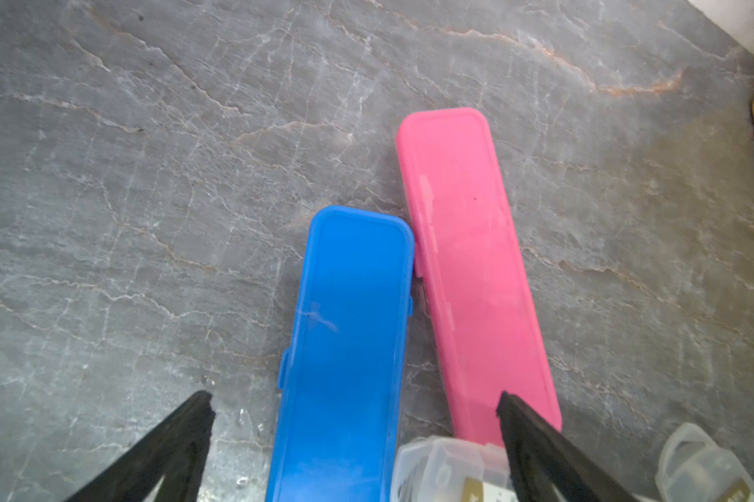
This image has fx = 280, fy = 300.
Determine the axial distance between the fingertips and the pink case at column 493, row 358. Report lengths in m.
0.029 metres forward.
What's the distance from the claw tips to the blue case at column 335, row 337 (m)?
approx 0.023 metres
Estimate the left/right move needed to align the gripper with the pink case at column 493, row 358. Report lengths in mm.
Maybe 61 millimetres to the right.
